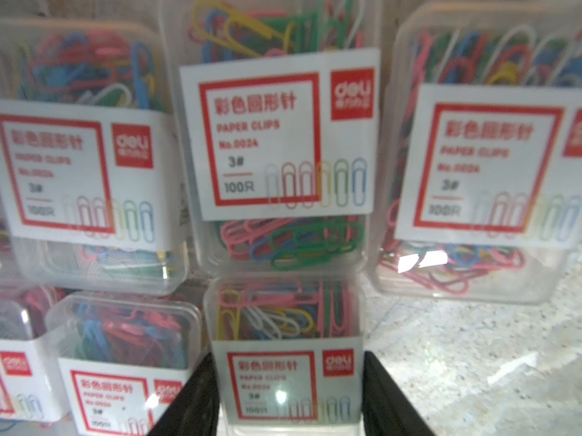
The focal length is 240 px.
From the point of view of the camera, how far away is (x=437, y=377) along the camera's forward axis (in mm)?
112

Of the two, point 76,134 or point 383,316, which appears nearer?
point 76,134

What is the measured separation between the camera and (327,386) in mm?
78

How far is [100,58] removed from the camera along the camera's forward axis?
62 mm

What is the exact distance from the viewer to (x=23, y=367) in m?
0.087

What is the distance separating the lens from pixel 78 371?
0.281 feet

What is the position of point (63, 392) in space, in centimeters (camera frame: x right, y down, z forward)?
(-8.8, 6.3, 9.2)

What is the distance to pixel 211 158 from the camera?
6.5cm

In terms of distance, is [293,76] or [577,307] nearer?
[293,76]

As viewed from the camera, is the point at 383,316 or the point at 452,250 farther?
the point at 383,316

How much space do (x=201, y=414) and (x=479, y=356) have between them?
117 millimetres

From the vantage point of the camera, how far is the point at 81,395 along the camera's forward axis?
0.088 metres

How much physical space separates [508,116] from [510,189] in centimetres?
1.7

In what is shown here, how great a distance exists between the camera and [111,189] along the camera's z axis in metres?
0.069

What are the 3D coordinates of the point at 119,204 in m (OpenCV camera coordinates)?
(-0.049, -0.004, 0.070)

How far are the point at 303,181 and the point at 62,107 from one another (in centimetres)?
6.6

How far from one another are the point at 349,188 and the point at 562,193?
55 millimetres
